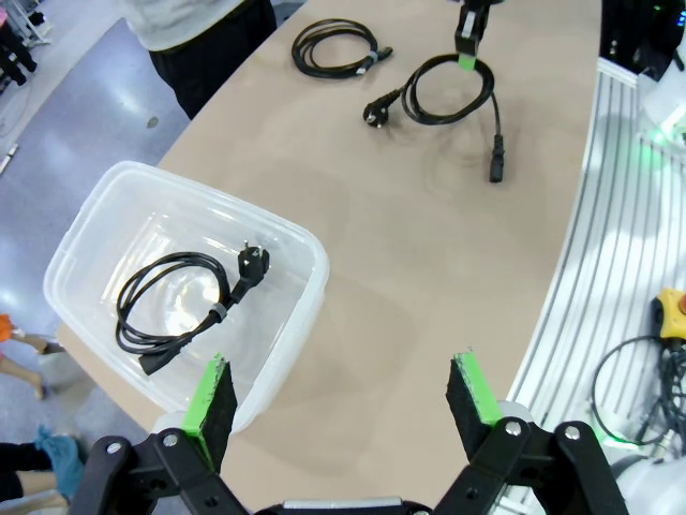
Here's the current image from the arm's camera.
**If you measured straight from the surface at (616, 244) to the surface at (433, 367) with a ruler, what would you get in cm? Reply in plain English.**
Approximately 45.2 cm.

**how far is it the surface at (302, 311) to the surface at (653, 176)
[cm] Reply in plain English.**
Roughly 77.0 cm.

**Which is the closer of the two, the surface at (98, 288) or the surface at (653, 176)? Reply in plain English.**
Closer: the surface at (98, 288)

**Okay, the surface at (561, 248) versus the surface at (302, 311): which one's closer to the camera? Reply in plain English.**
It's the surface at (302, 311).

**The surface at (233, 254) — depth in cm? Reply in plain English.**
The surface at (233, 254) sits about 48.8 cm away.

**Need depth of the surface at (616, 244) from the camera. [cm] Reply in plain English.**
57.6 cm.

**need distance the surface at (98, 288) to the surface at (233, 254)
[cm] Reply in plain English.**
They're about 20.5 cm apart.

**distance camera the surface at (433, 367)
[cm] Reply in plain English.**
Close to 41.1 cm.

